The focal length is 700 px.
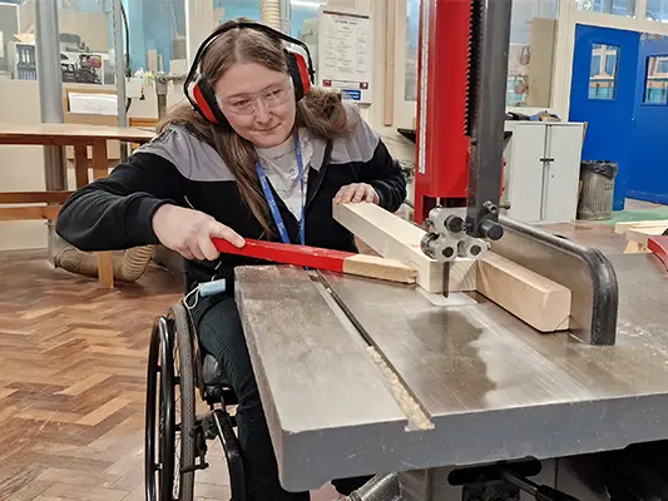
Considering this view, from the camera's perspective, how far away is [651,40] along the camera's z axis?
305 inches

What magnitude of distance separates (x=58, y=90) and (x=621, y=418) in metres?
4.63

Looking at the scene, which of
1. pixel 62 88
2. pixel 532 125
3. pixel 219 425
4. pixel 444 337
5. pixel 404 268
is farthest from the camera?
pixel 532 125

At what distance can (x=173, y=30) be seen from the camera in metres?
5.44

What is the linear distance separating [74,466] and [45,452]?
0.44 feet

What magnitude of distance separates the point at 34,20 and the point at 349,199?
386cm

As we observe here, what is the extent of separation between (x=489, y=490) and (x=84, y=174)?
12.4ft

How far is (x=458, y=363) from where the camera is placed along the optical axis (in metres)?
0.71

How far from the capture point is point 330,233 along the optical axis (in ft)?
5.18

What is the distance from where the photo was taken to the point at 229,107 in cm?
145

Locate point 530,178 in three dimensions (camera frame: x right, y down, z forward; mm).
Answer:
(1728, -633, 6013)

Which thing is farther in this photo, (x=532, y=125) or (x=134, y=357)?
(x=532, y=125)

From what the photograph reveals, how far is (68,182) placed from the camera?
488 cm

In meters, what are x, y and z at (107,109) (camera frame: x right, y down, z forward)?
(-1.56, -0.97, 4.93)

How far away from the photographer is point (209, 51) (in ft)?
4.67

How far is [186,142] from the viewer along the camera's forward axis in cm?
150

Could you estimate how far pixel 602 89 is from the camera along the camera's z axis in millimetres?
7252

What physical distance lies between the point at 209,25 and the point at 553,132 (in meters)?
2.98

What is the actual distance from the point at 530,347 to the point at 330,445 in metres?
0.31

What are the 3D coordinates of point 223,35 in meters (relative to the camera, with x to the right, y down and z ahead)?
(-0.22, -0.43, 1.42)

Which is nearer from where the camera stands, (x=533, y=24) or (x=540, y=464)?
(x=540, y=464)

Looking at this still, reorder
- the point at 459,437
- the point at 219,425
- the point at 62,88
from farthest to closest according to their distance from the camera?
the point at 62,88, the point at 219,425, the point at 459,437

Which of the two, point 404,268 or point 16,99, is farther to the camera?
point 16,99
